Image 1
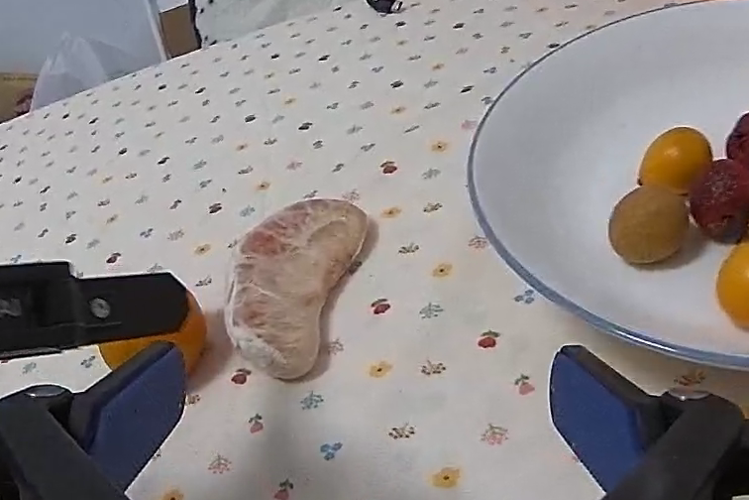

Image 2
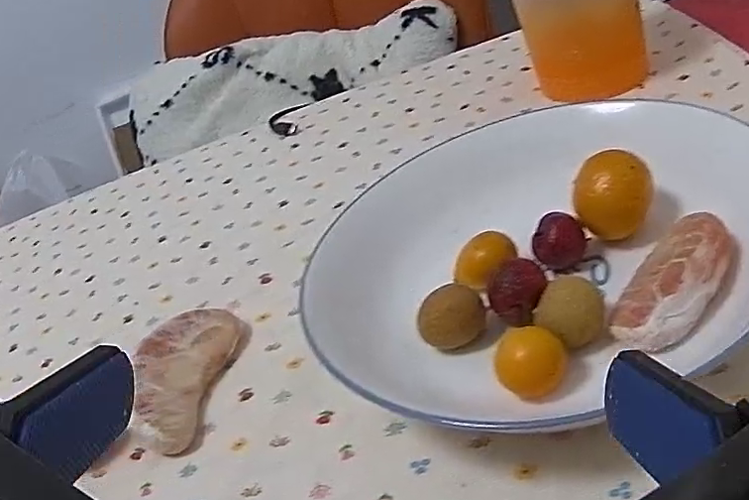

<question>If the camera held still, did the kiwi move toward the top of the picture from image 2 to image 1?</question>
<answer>yes</answer>
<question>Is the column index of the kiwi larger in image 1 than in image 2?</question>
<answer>yes</answer>
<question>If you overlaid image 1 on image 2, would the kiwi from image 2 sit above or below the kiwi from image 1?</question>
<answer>below</answer>
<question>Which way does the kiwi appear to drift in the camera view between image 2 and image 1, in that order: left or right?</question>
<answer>right</answer>
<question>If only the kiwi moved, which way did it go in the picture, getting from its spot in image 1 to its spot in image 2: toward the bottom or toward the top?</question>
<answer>toward the bottom</answer>
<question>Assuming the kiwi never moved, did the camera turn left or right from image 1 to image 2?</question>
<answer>right</answer>
